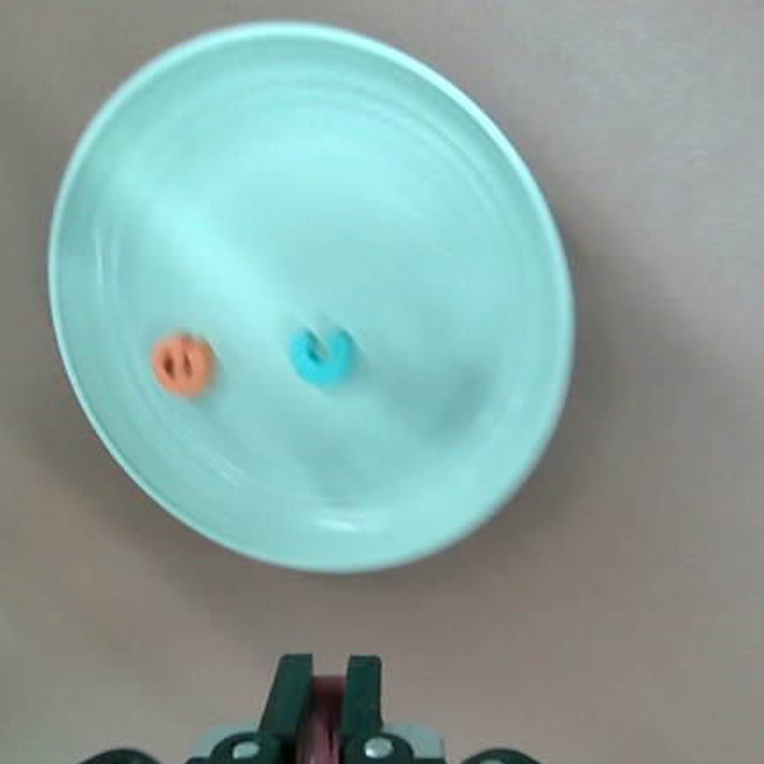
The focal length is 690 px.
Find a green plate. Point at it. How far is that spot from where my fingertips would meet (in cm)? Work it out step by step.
Where the fingertips would meet: at (328, 694), depth ≈ 16.4 cm
Green plate: at (281, 185), depth ≈ 25.1 cm
Forward = object depth − fingertip depth = 25.1 − 16.4 = 8.7 cm
Right of the fingertips ≈ -2.2 cm
Down from the fingertips ≈ -15.3 cm
Straight-line distance = √(forward² + right² + down²) = √(8.7² + (-2.2)² + (-15.3)²) = 17.7 cm
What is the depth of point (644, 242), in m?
0.234
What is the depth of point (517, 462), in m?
0.250
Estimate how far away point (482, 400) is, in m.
0.261
